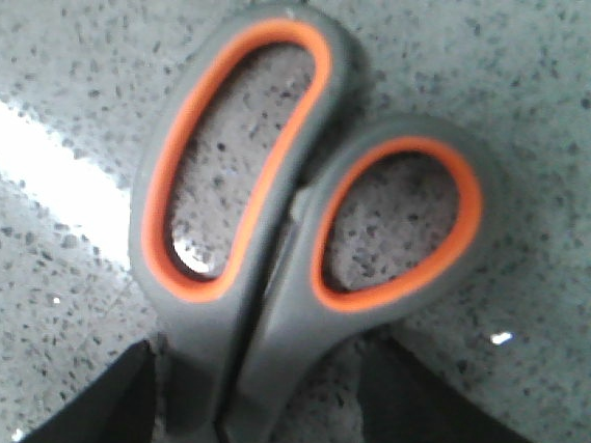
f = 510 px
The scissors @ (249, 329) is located 11 millimetres from the end effector's fingertips.
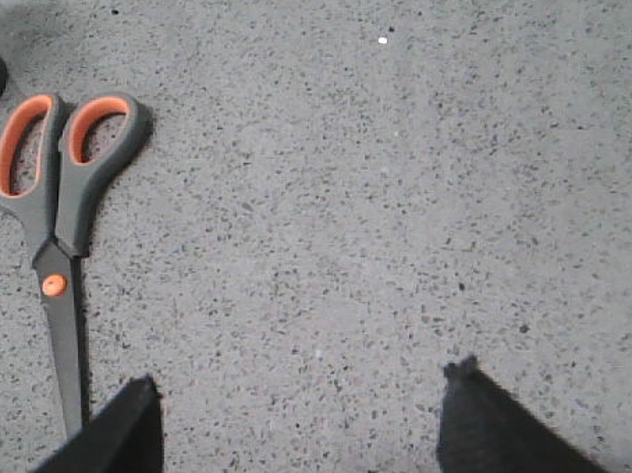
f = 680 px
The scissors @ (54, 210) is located 234 millimetres from the end effector's fingertips.
